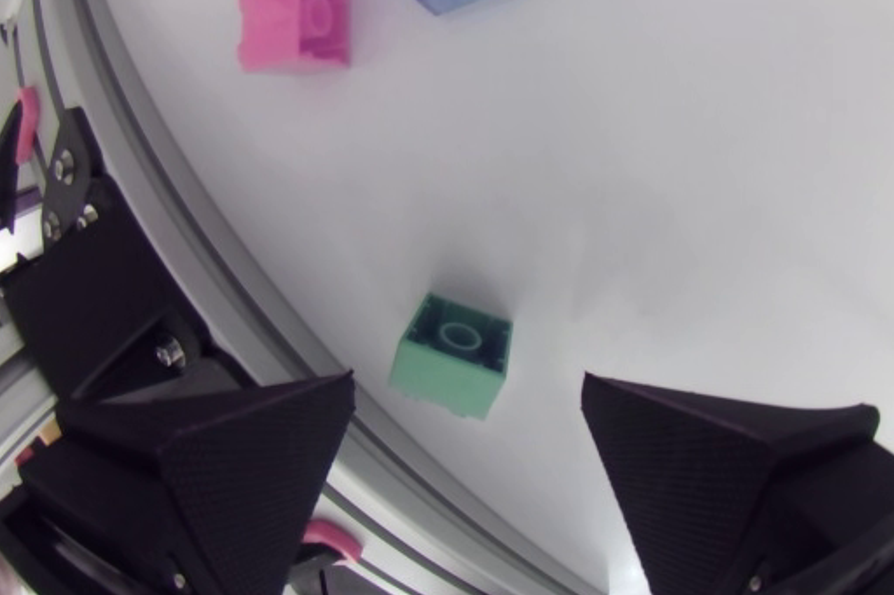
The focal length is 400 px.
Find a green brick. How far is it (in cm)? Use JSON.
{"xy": [451, 353], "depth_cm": 11.7}
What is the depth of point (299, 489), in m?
0.072
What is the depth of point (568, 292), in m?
0.129
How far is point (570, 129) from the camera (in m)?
0.108
